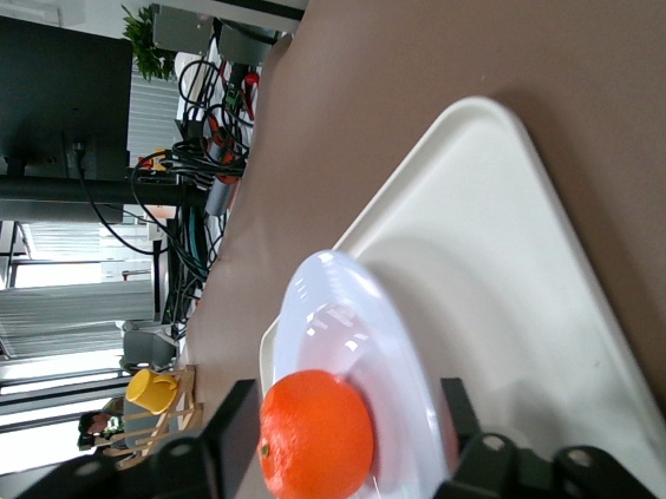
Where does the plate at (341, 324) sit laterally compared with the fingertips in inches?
0.4 inches left.
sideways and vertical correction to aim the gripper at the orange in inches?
0.8 inches left, 2.0 inches down.
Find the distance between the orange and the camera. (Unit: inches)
About 9.0 inches.
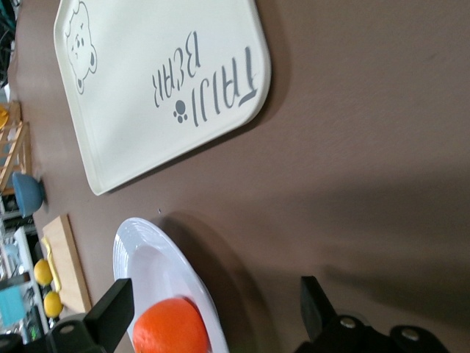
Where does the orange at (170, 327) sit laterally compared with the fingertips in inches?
1.8 inches left.
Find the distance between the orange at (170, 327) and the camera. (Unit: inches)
About 9.6 inches.
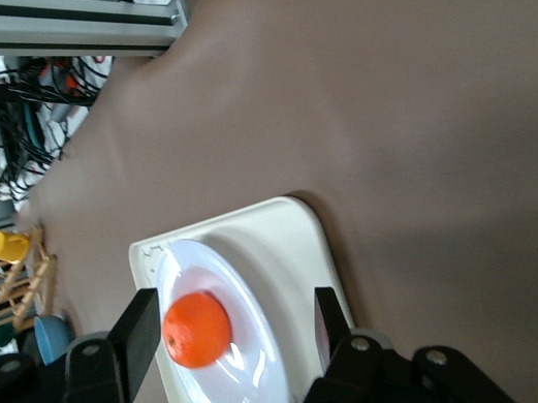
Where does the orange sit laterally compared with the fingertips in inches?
2.1 inches left.
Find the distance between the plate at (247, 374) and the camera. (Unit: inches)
About 16.8 inches.
